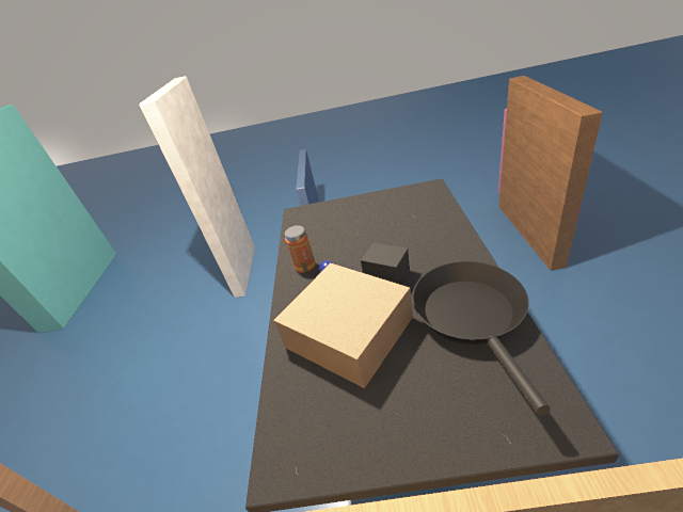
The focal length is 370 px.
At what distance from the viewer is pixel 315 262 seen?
1.071 meters

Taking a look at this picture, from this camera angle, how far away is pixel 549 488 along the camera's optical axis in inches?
12.19

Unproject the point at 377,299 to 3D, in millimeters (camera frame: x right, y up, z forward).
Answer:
(76, -91, 788)

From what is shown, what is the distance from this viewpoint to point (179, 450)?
1508mm

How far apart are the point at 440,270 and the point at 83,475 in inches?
64.79

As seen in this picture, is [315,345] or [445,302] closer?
[315,345]

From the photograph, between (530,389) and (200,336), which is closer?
(530,389)

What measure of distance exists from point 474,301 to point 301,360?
0.413 m

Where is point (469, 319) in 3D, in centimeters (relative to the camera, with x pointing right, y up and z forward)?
(27.9, -13.9, 81.4)

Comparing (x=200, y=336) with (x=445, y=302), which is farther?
(x=200, y=336)

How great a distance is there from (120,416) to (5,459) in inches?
19.27

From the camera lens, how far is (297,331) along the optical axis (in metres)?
0.758

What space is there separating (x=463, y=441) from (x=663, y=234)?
2.067 metres

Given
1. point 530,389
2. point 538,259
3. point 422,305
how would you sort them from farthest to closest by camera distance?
point 538,259
point 422,305
point 530,389

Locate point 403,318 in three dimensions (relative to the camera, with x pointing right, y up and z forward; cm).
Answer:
(13.6, -13.6, 81.1)

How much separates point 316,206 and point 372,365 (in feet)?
2.447

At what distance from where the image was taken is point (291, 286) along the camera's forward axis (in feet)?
3.346

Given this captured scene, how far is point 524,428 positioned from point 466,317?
25.3 centimetres

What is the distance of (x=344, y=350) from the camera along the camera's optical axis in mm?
698

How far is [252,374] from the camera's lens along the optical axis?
1.740 metres

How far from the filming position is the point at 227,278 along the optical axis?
2.117 metres

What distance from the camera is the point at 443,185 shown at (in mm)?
1305

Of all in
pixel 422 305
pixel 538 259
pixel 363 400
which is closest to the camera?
pixel 363 400
